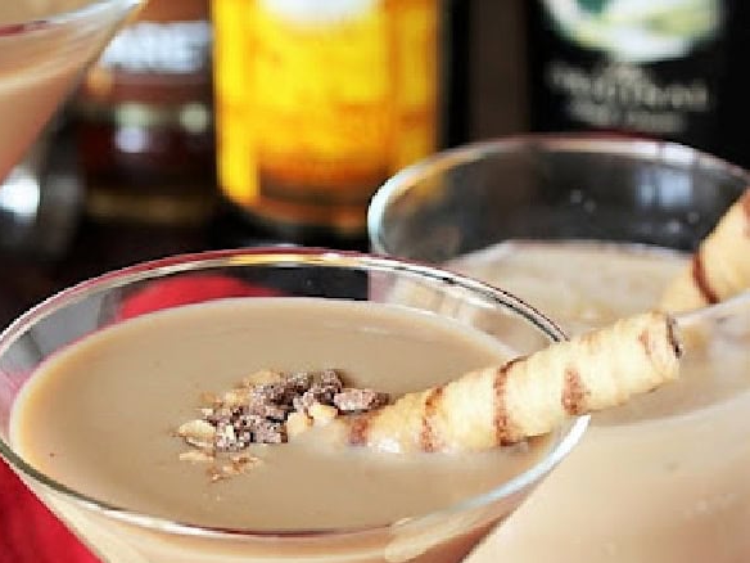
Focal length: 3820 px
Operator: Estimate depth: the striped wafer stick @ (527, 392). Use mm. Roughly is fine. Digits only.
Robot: 641
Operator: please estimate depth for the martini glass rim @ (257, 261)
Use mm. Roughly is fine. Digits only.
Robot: 705
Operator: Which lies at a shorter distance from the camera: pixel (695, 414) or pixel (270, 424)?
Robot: pixel (270, 424)
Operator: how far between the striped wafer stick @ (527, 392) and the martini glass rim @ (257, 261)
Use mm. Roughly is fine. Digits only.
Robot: 84
